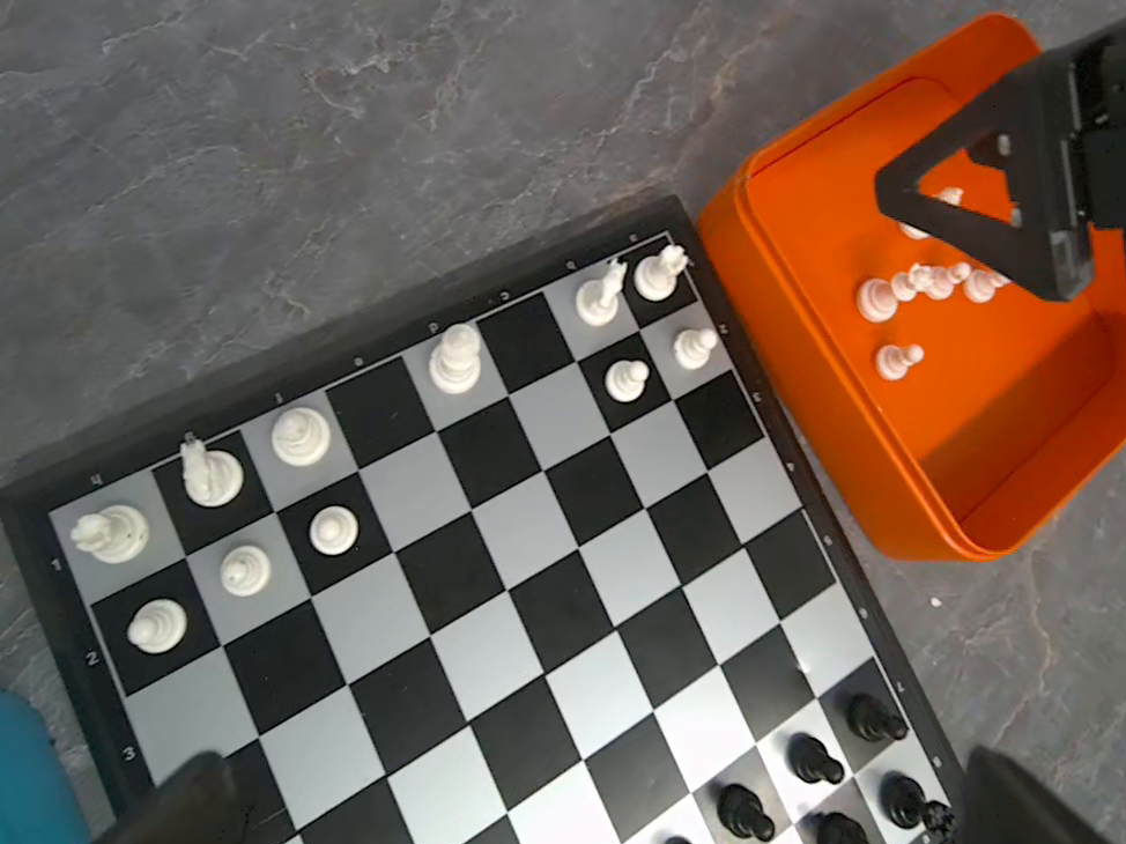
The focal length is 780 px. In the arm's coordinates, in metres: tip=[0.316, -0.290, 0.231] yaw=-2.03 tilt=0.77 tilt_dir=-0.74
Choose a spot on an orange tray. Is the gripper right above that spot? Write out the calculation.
Orange tray: pixel (961, 451)
Where the gripper would land: (452, 646)
Gap right in the picture: about 0.240 m
Gap up in the picture: about 0.076 m
Picture right, in the arm's axes = (cos(yaw), sin(yaw)) = (cos(-2.03), sin(-2.03)) = (-0.443, -0.896)
Picture up, in the arm's axes = (-sin(yaw), cos(yaw)) = (0.896, -0.443)
Move = gap right * picture right + gap up * picture up = 0.240 * (-0.443, -0.896) + 0.076 * (0.896, -0.443) = (-0.038, -0.249) m
Goal = tip + move = (0.316, -0.290) + (-0.038, -0.249) = (0.278, -0.539) m
Distance to move = sqrt((-0.038)^2 + (-0.249)^2) = 0.252 m
Lined up (within 0.02 m)? 0.252 >= 0.02, so no
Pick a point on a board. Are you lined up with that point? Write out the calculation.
Board: pixel (490, 696)
Where the gripper would land: (452, 646)
Gap right in the picture: about 0.015 m
Gap up in the picture: about -0.017 m
Picture right, in the arm's axes = (cos(yaw), sin(yaw)) = (cos(-2.03), sin(-2.03)) = (-0.443, -0.896)
Picture up, in the arm's axes = (-sin(yaw), cos(yaw)) = (0.896, -0.443)
Move = gap right * picture right + gap up * picture up = 0.015 * (-0.443, -0.896) + (-0.017) * (0.896, -0.443) = (-0.022, -0.006) m
Goal = tip + move = (0.316, -0.290) + (-0.022, -0.006) = (0.294, -0.296) m
Distance to move = sqrt((-0.022)^2 + (-0.006)^2) = 0.023 m
Lined up (within 0.02 m)? 0.023 >= 0.02, so no
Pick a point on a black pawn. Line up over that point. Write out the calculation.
Black pawn: pixel (814, 763)
Where the gripper would land: (452, 646)
Gap right in the picture: about 0.140 m
Gap up in the picture: about -0.044 m
Picture right, in the arm's axes = (cos(yaw), sin(yaw)) = (cos(-2.03), sin(-2.03)) = (-0.443, -0.896)
Picture up, in the arm's axes = (-sin(yaw), cos(yaw)) = (0.896, -0.443)
Move = gap right * picture right + gap up * picture up = 0.140 * (-0.443, -0.896) + (-0.044) * (0.896, -0.443) = (-0.101, -0.106) m
Goal = tip + move = (0.316, -0.290) + (-0.101, -0.106) = (0.215, -0.396) m
Distance to move = sqrt((-0.101)^2 + (-0.106)^2) = 0.146 m
Lined up to begin with (within 0.02 m)? 0.146 >= 0.02, so no
